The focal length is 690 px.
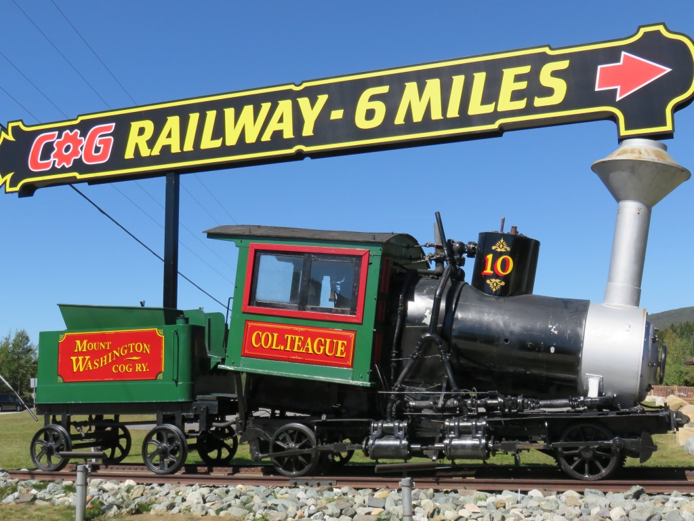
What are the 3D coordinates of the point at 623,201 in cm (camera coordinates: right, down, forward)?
(350, -74, 873)

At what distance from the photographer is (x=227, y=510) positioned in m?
7.36

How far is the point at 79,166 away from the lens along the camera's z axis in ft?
42.6

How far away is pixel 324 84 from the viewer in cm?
1129

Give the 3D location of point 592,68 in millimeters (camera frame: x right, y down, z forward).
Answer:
(3397, -2655, 9539)

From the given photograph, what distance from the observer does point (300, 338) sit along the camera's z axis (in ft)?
28.6

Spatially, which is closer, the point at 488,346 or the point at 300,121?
the point at 488,346

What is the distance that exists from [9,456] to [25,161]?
6.20 metres

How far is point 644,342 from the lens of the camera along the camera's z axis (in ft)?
26.0

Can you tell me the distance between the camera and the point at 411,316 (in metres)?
8.85

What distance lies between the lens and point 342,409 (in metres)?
9.06

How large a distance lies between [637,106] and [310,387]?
18.9 feet

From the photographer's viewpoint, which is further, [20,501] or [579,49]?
[579,49]

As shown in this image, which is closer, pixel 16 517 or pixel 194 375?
pixel 16 517

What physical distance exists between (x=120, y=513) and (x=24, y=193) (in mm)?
8207

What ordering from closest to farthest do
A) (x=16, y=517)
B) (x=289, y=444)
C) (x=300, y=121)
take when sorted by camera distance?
1. (x=16, y=517)
2. (x=289, y=444)
3. (x=300, y=121)

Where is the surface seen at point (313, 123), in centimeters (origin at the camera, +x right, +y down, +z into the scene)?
(-55, -225, 1133)

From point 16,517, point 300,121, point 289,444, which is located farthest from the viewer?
point 300,121

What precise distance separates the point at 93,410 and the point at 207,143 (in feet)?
15.9

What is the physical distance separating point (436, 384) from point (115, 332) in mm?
4738

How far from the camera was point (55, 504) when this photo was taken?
8.12 m

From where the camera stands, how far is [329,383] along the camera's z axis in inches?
354

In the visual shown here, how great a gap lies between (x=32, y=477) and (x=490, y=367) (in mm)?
6365
